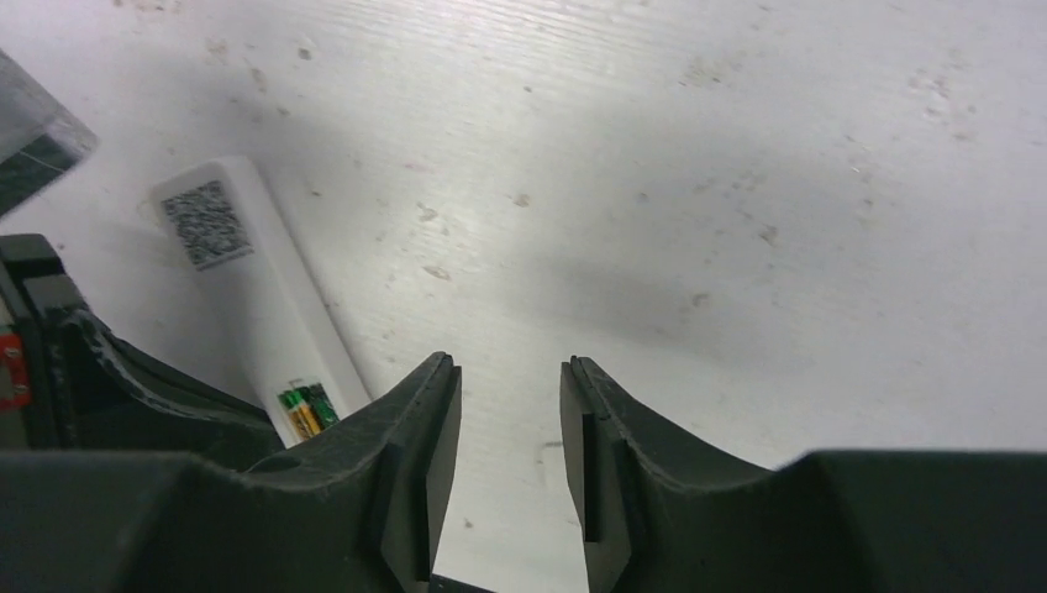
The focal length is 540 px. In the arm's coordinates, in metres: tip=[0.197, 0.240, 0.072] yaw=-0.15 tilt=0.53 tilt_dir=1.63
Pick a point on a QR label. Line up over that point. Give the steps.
QR label: at (198, 210)
Going straight down, the gripper lands at: (531, 284)
Offset right in the image ≈ -0.120 m
Offset up in the image ≈ 0.030 m
Image right, in the arm's axes = (cos(yaw), sin(yaw)) = (cos(-0.15), sin(-0.15)) = (0.989, -0.149)
Image up, in the arm's axes = (-sin(yaw), cos(yaw)) = (0.149, 0.989)
Move = offset right · image right + offset up · image up = -0.120 · (0.989, -0.149) + 0.030 · (0.149, 0.989) = (-0.114, 0.048) m
Target = tip + move = (0.197, 0.240) + (-0.114, 0.048) = (0.083, 0.288) m
Length of the move = √((-0.114)² + 0.048²) = 0.124 m
Lined up before the move (within 0.02 m)? 0.124 ≥ 0.02, so no
